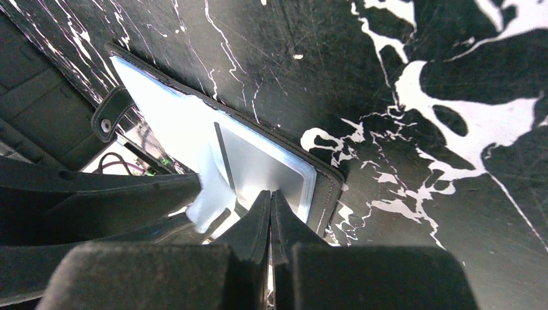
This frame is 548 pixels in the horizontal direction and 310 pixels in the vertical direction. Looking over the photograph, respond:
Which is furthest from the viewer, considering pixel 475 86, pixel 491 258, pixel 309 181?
pixel 309 181

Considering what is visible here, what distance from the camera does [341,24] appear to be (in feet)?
0.213

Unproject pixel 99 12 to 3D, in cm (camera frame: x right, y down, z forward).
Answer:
(-9.3, -7.7, 14.7)

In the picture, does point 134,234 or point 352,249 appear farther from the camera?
point 134,234

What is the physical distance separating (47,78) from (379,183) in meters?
0.440

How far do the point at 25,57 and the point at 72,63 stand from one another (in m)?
0.117

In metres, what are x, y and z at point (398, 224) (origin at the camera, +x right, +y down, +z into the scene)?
(0.050, 0.027, 0.113)

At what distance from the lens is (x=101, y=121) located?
8.20 inches

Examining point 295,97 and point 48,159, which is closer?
point 295,97

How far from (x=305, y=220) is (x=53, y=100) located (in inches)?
15.83

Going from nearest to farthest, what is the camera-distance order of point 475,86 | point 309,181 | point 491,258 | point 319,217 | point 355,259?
point 355,259 → point 475,86 → point 491,258 → point 309,181 → point 319,217

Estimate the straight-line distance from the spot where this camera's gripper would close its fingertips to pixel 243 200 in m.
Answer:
0.051

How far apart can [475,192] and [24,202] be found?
0.176 metres

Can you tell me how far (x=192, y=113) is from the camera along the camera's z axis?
0.147 metres

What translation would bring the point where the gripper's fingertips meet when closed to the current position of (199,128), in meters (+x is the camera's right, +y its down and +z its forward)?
(-0.040, -0.036, 0.006)

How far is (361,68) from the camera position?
0.070m

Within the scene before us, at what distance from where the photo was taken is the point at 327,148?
0.106m

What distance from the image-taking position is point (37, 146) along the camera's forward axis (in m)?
0.366

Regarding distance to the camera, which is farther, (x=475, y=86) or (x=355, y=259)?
(x=475, y=86)

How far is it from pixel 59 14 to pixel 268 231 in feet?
0.709

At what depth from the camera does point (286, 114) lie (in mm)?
106

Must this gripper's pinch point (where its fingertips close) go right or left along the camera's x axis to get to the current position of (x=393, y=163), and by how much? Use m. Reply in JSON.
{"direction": "right", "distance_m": 0.039}

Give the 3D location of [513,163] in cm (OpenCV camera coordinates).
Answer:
(5.4, 0.1, 6.3)

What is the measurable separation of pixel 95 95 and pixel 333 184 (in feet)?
1.092

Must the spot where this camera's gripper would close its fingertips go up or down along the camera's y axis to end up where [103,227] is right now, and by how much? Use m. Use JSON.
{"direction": "down", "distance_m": 0.021}

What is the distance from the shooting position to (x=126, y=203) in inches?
6.31

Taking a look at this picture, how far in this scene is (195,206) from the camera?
0.163 m
